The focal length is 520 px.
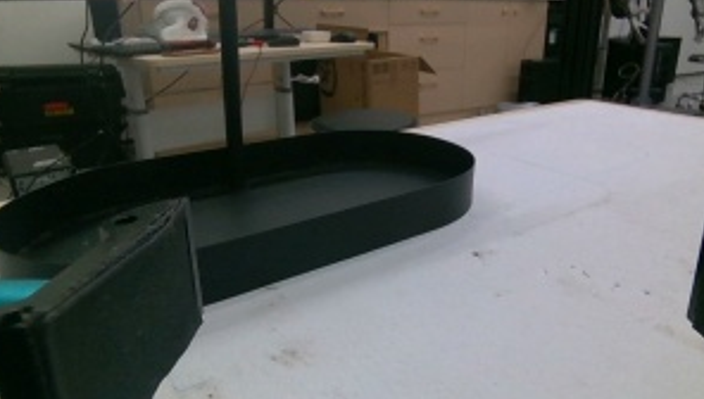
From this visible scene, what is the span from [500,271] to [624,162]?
253mm

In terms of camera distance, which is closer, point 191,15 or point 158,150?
point 191,15

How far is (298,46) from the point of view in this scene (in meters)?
1.634

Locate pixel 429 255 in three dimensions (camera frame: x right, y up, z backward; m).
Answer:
(0.045, -0.032, -0.293)

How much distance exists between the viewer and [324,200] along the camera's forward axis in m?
0.377

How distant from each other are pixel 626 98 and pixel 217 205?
12.060 feet

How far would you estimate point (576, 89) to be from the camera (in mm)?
1437

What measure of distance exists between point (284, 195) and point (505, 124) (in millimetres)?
318

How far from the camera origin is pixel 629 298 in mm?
244

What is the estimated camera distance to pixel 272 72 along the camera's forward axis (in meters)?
2.004

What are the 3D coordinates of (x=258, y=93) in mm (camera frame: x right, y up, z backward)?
(-359, 411, -2031)

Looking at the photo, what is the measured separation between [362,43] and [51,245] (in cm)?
154.2

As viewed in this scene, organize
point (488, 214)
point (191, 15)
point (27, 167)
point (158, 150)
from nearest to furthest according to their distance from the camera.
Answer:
point (488, 214)
point (27, 167)
point (191, 15)
point (158, 150)

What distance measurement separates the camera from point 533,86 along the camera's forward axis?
311.5 centimetres

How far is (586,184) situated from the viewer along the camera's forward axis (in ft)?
1.301

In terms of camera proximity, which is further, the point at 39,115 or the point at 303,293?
the point at 39,115

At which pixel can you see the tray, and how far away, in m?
[248, 203], 0.375 m

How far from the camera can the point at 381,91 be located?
2.287 m
